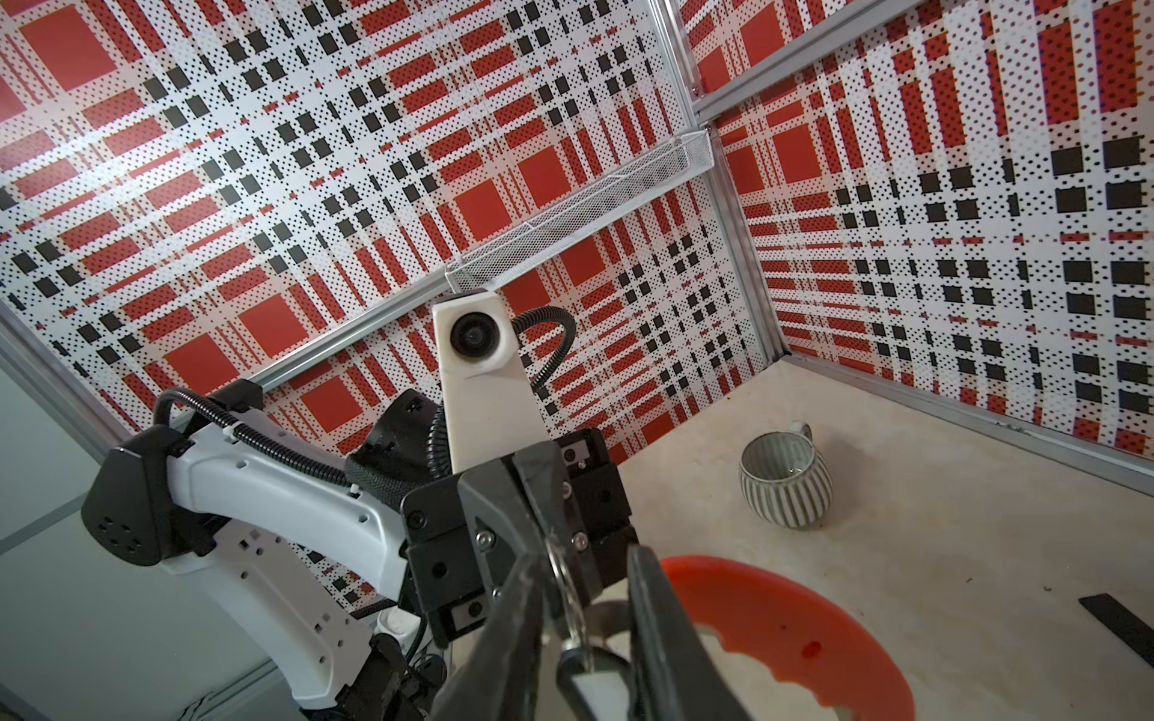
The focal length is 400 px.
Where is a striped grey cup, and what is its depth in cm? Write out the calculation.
Pixel: (787, 480)
Edges: (745, 498), (825, 464)
Span in pixels = sqrt((825 - 745)**2 + (498 - 464)**2) = 87 px
Real span ~ 9.6 cm
Depth = focal length * real span / span in pixels = 400 * 9.6 / 87 = 44.1 cm
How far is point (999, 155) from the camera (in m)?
0.38
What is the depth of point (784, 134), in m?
0.58
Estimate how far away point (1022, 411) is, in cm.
48.9
